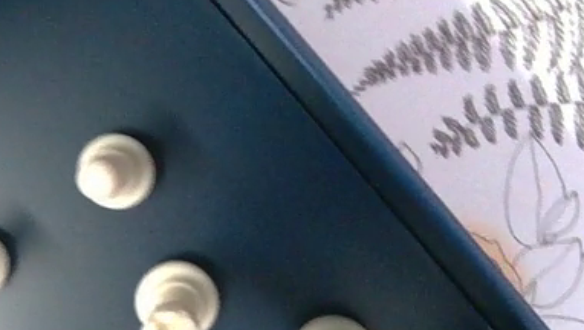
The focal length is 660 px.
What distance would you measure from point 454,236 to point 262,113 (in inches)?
2.43

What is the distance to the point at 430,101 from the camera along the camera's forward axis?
151 mm

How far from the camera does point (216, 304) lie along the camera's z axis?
142mm

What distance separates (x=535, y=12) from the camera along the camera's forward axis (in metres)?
0.153

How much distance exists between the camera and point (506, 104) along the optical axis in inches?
6.04

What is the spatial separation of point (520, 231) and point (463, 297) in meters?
0.020

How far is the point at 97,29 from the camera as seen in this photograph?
13.7 centimetres

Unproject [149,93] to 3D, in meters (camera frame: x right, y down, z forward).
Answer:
(-0.031, -0.015, 0.140)

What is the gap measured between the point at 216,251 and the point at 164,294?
0.016m

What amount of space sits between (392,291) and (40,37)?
0.314 feet

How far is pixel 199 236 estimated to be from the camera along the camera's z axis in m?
0.144

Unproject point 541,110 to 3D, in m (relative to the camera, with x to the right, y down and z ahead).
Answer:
(0.055, -0.012, 0.155)

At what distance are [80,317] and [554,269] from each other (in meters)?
0.110

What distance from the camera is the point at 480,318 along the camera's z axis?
0.155 m

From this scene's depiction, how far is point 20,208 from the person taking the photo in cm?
13.9

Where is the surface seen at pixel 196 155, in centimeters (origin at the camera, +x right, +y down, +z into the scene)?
(-2.1, -0.2, 14.3)

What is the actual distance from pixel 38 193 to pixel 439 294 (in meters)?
0.093

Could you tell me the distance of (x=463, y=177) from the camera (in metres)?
0.154
